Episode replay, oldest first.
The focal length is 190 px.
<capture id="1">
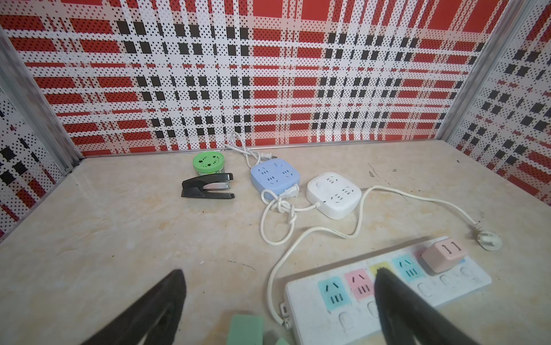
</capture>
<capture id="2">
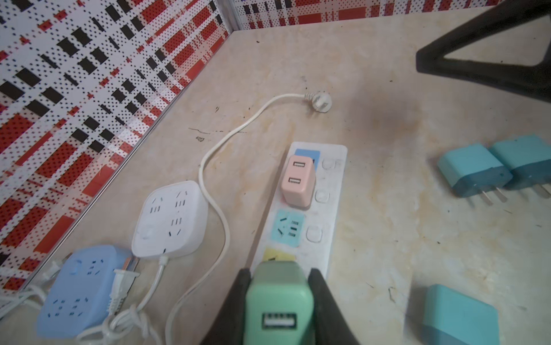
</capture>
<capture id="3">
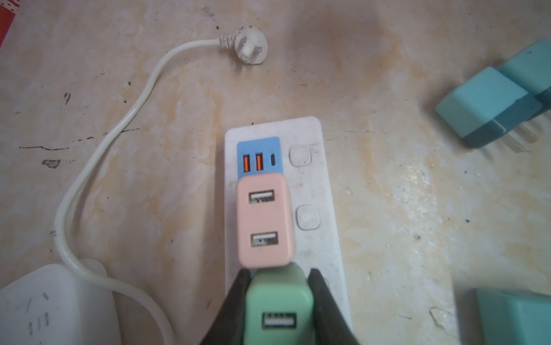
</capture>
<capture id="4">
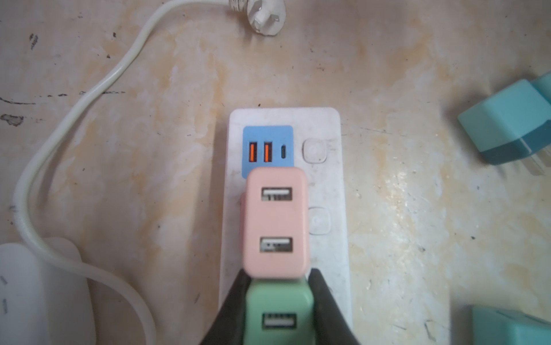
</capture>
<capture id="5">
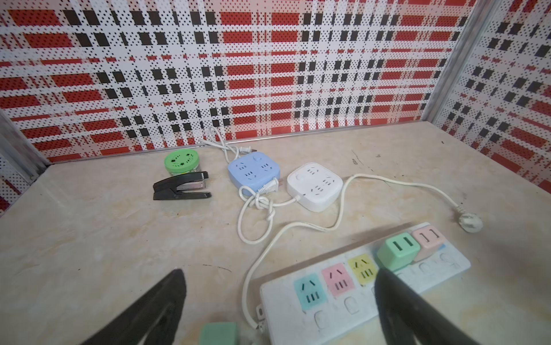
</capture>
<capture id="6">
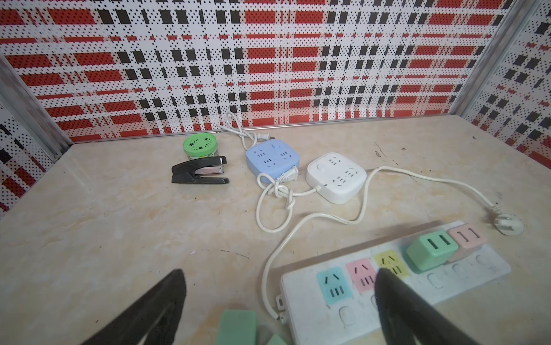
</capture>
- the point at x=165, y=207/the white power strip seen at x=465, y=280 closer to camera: the white power strip seen at x=465, y=280
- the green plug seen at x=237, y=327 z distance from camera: 20.9cm
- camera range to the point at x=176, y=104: 52.0cm
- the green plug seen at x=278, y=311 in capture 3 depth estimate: 6.9cm
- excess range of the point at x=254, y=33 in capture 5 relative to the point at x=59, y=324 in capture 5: 21.9cm
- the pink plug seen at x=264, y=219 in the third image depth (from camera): 8.8cm
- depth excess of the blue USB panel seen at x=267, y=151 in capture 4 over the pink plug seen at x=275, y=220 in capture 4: 5.4cm
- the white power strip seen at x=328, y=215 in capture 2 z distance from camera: 21.2cm
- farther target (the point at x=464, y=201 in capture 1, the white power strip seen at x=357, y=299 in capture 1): the point at x=464, y=201 in capture 1
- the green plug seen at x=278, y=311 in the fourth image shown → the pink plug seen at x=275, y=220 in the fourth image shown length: 2.9cm
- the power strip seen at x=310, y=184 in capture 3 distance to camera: 13.7cm
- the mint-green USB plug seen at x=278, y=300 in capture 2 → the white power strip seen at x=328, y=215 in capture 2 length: 15.3cm
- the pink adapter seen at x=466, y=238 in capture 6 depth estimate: 23.4cm
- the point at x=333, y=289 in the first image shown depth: 26.3cm
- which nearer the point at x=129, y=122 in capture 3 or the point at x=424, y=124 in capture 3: the point at x=424, y=124 in capture 3
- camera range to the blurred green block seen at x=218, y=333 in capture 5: 22.1cm
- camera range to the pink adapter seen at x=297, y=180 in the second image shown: 19.2cm
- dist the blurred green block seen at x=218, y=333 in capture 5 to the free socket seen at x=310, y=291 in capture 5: 11.6cm
